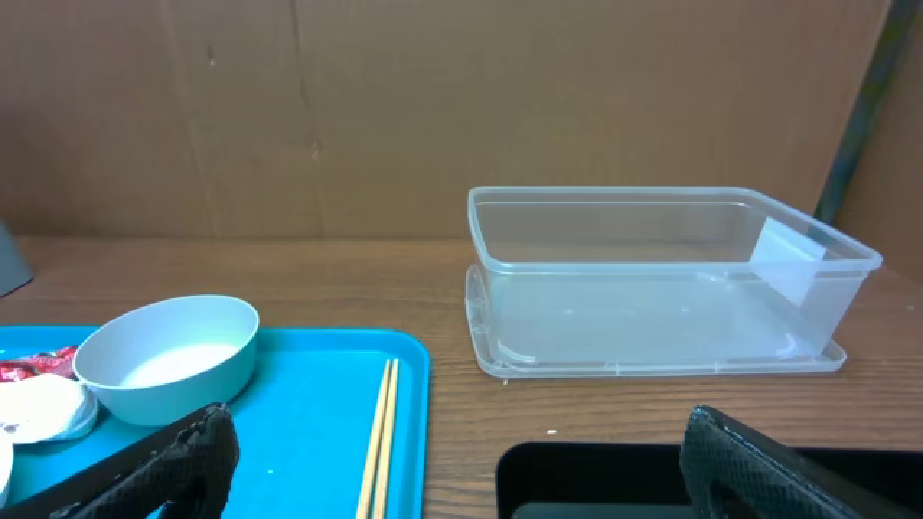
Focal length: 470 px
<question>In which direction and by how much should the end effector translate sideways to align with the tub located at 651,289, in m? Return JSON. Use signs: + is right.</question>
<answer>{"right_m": 0.147}</answer>
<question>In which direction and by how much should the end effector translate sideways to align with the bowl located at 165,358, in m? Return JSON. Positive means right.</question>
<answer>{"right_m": -0.246}</answer>
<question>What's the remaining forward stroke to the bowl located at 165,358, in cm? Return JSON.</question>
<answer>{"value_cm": 24.5}</answer>
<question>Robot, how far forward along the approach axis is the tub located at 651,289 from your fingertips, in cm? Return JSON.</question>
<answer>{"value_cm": 24.6}</answer>
